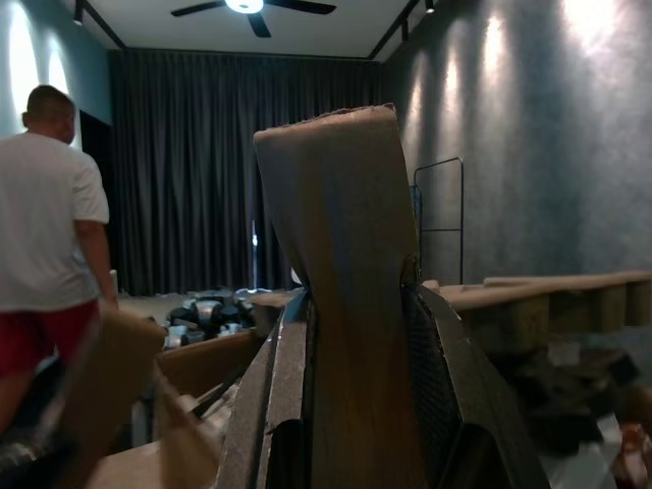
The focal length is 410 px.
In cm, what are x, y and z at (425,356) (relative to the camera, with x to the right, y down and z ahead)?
(2.0, 2.4, 8.6)

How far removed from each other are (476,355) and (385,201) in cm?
4.2

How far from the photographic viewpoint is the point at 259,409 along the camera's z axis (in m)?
0.071

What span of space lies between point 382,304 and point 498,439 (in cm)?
4.1

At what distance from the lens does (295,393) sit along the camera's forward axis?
68 mm

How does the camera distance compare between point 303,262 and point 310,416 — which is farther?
point 303,262

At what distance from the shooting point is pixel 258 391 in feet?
0.241

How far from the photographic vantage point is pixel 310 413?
0.227 feet

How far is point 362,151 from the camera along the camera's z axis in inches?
3.94

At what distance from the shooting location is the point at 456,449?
70 millimetres

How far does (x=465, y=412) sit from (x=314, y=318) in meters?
0.039

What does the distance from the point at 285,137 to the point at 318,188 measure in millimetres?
17

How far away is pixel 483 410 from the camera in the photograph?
6.7cm

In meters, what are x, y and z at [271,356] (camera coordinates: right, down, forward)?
(-0.011, 0.023, 0.083)

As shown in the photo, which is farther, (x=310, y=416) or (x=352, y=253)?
(x=352, y=253)

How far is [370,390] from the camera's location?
106 millimetres

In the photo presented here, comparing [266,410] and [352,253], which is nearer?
[266,410]

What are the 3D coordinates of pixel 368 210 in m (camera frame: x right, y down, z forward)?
(0.010, -0.007, 0.102)

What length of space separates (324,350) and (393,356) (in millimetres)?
17

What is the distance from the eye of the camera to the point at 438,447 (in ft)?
0.251
